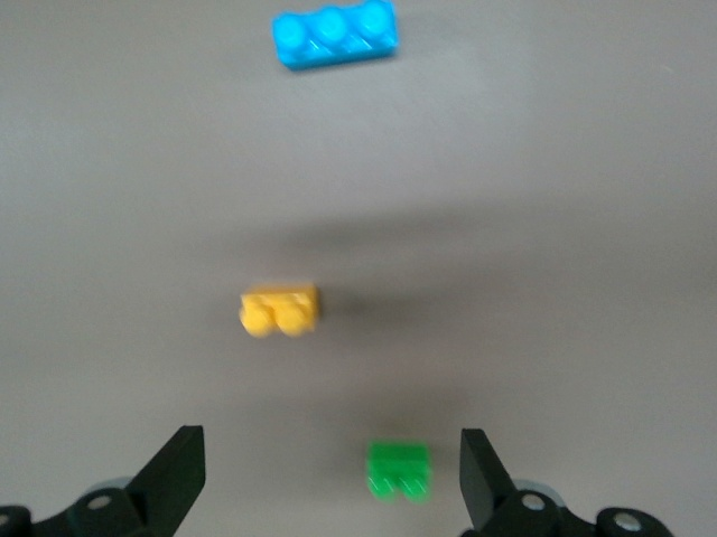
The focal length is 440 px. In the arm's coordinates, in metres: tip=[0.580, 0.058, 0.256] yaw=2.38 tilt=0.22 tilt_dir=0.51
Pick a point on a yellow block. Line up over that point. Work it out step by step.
Yellow block: pixel (282, 308)
Spot straight below the gripper: (368, 257)
Gap right in the picture: about -0.076 m
Gap up in the picture: about -0.036 m
Picture right, in the arm's axes = (cos(yaw), sin(yaw)) = (cos(2.38), sin(2.38)) = (-0.724, 0.690)
Picture up, in the arm's axes = (-sin(yaw), cos(yaw)) = (-0.690, -0.724)
Move = gap right * picture right + gap up * picture up = -0.076 * (-0.724, 0.690) + (-0.036) * (-0.690, -0.724) = (0.080, -0.026) m
Target = tip + move = (0.580, 0.058) + (0.080, -0.026) = (0.660, 0.032) m
Length of the move = sqrt(0.080^2 + (-0.026)^2) = 0.084 m
Already lined up (within 0.02 m)? 0.084 >= 0.02, so no
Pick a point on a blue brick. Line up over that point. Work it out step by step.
Blue brick: pixel (329, 36)
Spot straight below the gripper: (368, 257)
Gap right in the picture: about -0.024 m
Gap up in the picture: about 0.183 m
Picture right, in the arm's axes = (cos(yaw), sin(yaw)) = (cos(2.38), sin(2.38)) = (-0.724, 0.690)
Picture up, in the arm's axes = (-sin(yaw), cos(yaw)) = (-0.690, -0.724)
Move = gap right * picture right + gap up * picture up = -0.024 * (-0.724, 0.690) + 0.183 * (-0.690, -0.724) = (-0.109, -0.149) m
Target = tip + move = (0.580, 0.058) + (-0.109, -0.149) = (0.471, -0.091) m
Length of the move = sqrt((-0.109)^2 + (-0.149)^2) = 0.185 m
Already lined up (within 0.02 m)? 0.185 >= 0.02, so no
